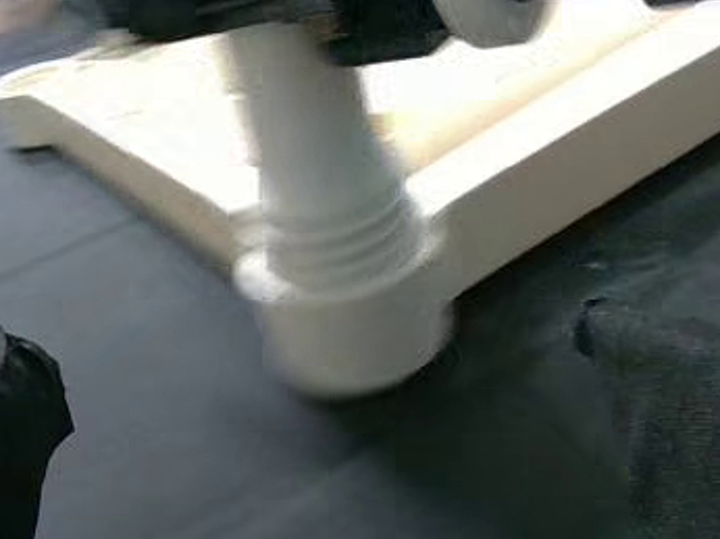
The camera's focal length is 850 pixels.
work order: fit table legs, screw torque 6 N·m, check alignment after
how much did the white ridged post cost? can't tell from the photo
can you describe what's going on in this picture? a white, rounded post with ridges near its wider bottom end stands at the corner of a pale, brightly lit panel. everything sits over a dark grey surface, with black parts poking in at the top and the left edge. the shot is pretty blurry.
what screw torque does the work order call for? 6 N·m
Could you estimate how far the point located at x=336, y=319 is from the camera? 221 millimetres
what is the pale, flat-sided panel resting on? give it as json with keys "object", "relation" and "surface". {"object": "pale panel", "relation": "on", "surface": "dark grey surface"}
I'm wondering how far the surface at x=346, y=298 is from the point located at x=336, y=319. 9 millimetres
